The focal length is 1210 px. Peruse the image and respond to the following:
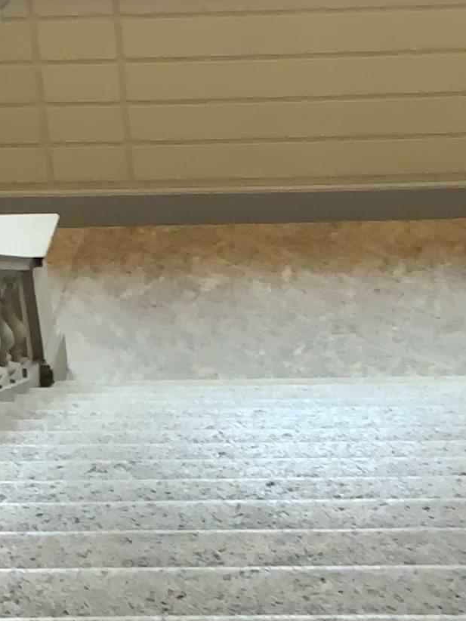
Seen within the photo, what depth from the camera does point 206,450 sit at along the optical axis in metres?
4.09

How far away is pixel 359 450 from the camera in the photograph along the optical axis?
408cm

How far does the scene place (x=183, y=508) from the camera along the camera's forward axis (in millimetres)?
3300

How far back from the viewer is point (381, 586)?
2.48 meters
